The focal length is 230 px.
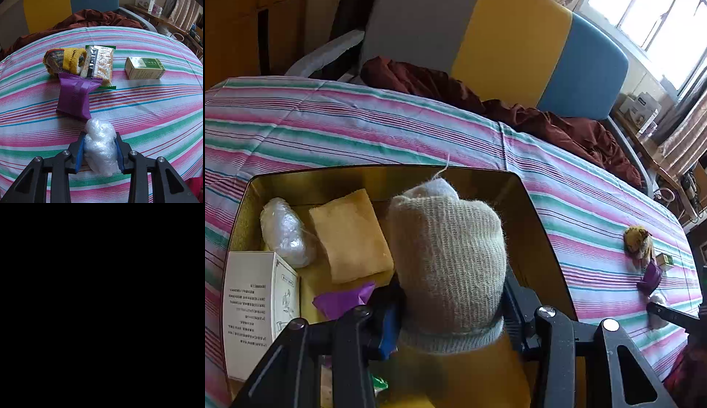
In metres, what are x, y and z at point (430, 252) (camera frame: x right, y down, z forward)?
(-0.010, 0.019, 0.086)

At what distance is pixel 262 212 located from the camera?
14.5 cm

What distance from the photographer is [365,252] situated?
6.60 inches

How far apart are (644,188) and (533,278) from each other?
0.761m

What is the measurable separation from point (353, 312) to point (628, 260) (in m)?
0.424

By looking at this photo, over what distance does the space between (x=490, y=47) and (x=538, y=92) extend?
269 mm

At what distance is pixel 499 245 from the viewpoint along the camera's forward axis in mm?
99

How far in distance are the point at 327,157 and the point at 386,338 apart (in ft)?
0.794

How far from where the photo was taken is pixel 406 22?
610 mm

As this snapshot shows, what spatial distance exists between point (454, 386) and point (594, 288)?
0.214m

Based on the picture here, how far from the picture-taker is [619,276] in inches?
10.78

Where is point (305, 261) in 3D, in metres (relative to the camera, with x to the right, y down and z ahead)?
(-0.126, 0.047, 0.153)

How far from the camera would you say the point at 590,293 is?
0.235m

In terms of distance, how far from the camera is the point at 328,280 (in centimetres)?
16.5

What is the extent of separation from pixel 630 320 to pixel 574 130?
49.8cm

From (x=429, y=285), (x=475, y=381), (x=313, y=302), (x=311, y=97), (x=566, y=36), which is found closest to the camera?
(x=429, y=285)

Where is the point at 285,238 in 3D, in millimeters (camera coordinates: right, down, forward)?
(-137, 27, 141)

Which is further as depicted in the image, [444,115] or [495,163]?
[444,115]

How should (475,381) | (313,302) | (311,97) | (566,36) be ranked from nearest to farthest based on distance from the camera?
(313,302)
(475,381)
(311,97)
(566,36)

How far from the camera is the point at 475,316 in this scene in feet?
0.285

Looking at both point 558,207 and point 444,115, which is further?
point 444,115

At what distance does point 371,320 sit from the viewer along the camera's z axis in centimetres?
6.9
